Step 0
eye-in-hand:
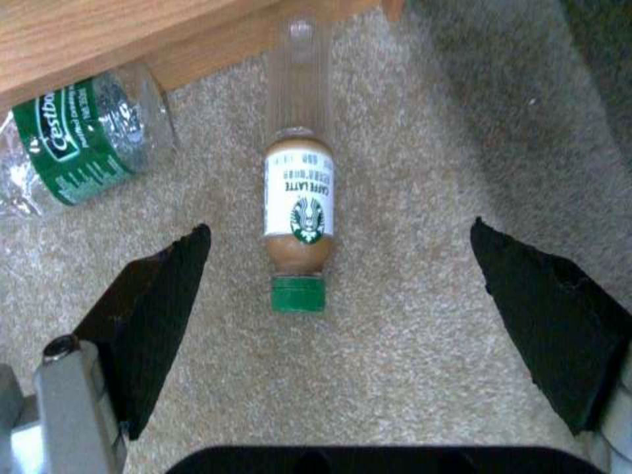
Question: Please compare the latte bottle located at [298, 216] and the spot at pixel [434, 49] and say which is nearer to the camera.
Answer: latte bottle located at [298, 216]

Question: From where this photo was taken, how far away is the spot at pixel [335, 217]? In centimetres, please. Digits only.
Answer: 27.5

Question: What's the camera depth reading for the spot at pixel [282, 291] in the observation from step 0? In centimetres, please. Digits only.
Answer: 22.4

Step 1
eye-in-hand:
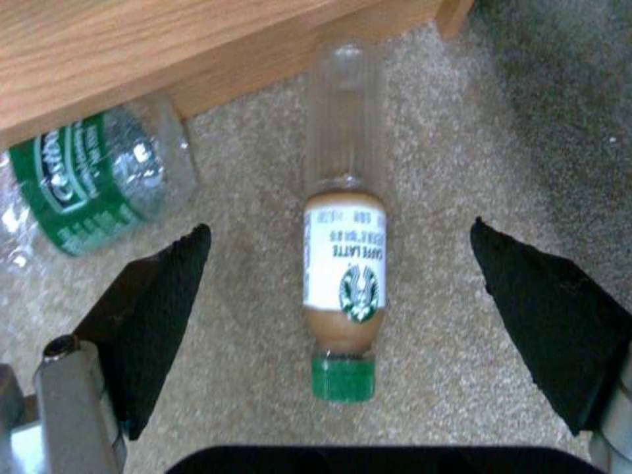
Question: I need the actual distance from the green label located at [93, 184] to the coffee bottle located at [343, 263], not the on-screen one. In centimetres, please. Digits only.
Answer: 14.7

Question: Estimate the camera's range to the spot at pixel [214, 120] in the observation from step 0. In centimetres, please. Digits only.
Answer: 28.3

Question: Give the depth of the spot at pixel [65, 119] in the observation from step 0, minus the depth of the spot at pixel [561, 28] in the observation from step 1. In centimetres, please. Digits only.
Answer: -4.7

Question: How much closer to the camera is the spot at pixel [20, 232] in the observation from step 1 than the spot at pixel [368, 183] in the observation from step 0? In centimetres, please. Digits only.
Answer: 8.6

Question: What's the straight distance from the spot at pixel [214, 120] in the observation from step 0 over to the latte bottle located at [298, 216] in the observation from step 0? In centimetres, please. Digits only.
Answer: 12.1

